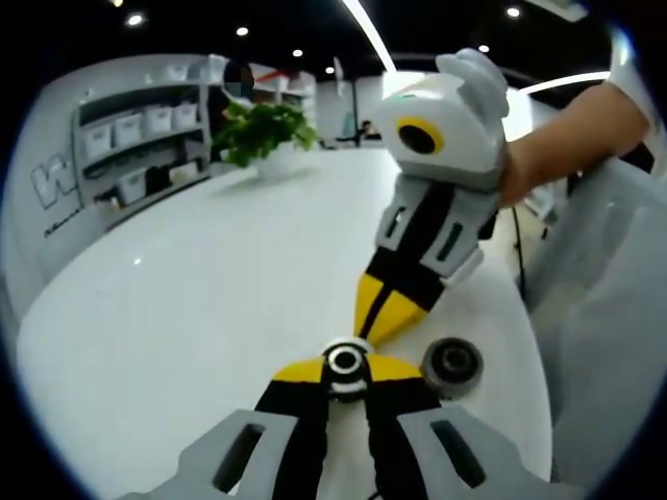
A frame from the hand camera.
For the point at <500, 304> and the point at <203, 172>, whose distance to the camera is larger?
point at <203, 172>

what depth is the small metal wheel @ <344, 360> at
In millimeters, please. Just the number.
121

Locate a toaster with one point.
toaster not found

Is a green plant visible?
yes

